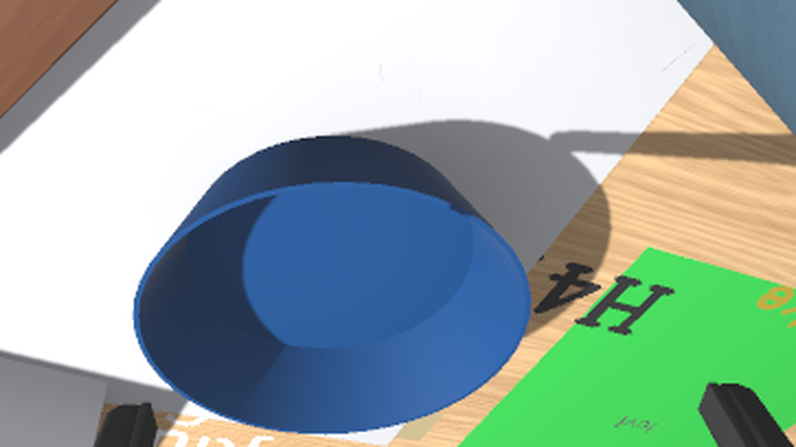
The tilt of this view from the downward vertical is 44 degrees.
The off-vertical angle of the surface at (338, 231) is 90 degrees.
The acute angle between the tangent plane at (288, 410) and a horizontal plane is 71 degrees.
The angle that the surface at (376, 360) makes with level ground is 71 degrees.
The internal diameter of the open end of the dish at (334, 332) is 10 centimetres.
